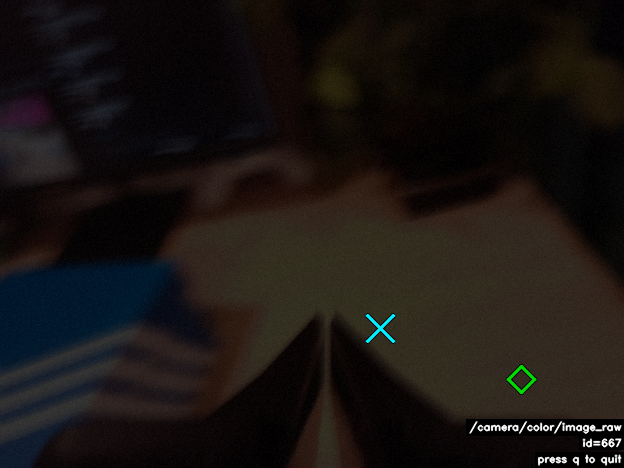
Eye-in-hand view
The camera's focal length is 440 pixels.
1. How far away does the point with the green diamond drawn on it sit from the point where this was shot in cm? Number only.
33.9
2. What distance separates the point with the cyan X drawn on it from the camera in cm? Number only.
40.6
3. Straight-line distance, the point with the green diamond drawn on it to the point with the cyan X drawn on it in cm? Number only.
12.0
